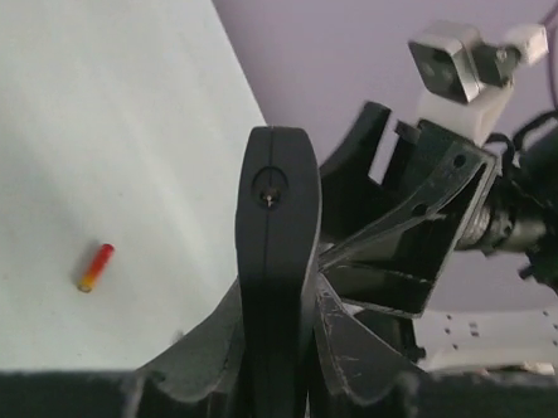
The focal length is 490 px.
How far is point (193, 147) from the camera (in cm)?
55.5
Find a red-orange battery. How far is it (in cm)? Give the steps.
Location: (105, 253)
Edge pixels: (82, 291), (110, 245)
Size in pixels = sqrt((110 - 82)^2 + (291 - 245)^2) = 54 px
Physical size ≈ 4.2 cm
Depth = focal length * physical size / size in pixels = 490 * 4.2 / 54 = 38.1 cm
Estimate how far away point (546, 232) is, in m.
0.349
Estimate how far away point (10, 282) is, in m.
0.309
